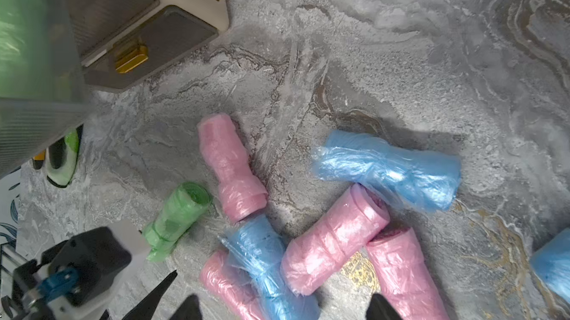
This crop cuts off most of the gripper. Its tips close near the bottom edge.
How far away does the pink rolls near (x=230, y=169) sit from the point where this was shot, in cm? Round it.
28 cm, roughly.
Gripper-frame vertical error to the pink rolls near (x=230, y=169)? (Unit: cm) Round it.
Shift 5 cm down.
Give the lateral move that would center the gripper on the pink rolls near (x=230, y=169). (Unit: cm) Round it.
Something like 6 cm to the left.
